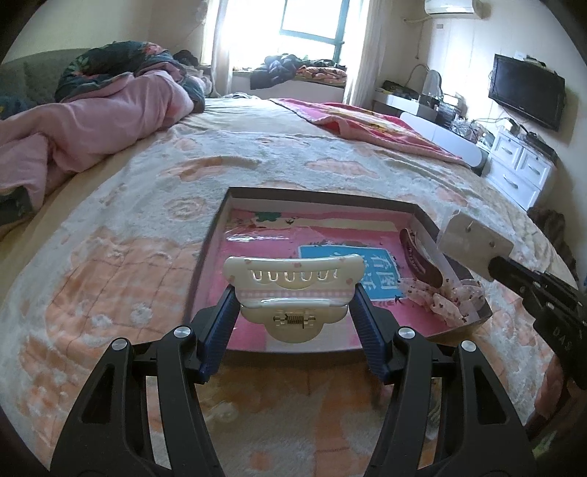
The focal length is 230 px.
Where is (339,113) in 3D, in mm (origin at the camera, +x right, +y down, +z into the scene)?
(255, -659, 1098)

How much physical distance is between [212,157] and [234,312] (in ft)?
1.388

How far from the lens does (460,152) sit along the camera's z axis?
1421mm

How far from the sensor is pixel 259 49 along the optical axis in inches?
86.55

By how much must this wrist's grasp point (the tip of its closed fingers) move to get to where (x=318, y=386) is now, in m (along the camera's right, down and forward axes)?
(0.020, 0.085, 0.018)

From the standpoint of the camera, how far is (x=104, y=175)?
1.199ft

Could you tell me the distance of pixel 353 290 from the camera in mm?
110

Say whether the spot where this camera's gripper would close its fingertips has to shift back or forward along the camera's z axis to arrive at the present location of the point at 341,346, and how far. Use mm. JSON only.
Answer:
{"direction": "forward", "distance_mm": 36}

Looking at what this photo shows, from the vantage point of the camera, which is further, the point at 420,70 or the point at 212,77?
the point at 420,70

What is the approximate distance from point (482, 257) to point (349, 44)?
3282 millimetres

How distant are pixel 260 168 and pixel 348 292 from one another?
1.261 feet

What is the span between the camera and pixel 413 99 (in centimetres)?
214.6

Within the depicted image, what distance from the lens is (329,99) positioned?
96.25 inches

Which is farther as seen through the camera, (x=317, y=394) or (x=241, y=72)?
(x=241, y=72)

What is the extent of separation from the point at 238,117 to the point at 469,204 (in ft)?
2.879

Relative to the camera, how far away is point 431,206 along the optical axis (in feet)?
1.422

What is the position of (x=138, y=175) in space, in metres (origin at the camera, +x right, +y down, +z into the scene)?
(-0.312, -0.118, 0.371)

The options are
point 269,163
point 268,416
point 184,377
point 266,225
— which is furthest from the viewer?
point 269,163

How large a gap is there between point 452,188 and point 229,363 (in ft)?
2.253

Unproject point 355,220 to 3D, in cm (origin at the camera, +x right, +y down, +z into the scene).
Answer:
(9.4, -2.0, 33.3)

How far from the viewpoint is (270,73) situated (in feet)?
7.010

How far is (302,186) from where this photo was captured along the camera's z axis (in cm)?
40.6

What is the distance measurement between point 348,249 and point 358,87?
2786 mm

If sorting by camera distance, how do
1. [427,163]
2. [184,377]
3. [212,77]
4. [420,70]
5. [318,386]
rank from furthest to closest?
[420,70] → [212,77] → [427,163] → [318,386] → [184,377]

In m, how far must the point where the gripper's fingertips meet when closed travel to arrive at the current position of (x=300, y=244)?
0.151

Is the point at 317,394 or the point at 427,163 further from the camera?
the point at 427,163

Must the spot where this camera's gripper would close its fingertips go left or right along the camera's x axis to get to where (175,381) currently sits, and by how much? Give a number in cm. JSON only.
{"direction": "left", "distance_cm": 3.4}
